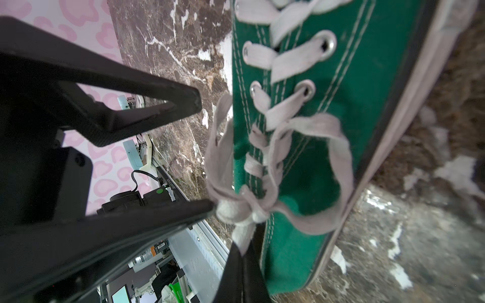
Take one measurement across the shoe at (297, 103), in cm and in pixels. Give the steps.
Actual size ≈ 8.6 cm
Opposite edges: (232, 66), (387, 155)
Size in the image = √((387 - 232)² + (155 - 66)²) = 179 px
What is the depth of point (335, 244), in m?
0.128
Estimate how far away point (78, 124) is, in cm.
9.5
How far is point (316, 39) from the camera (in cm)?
6.4
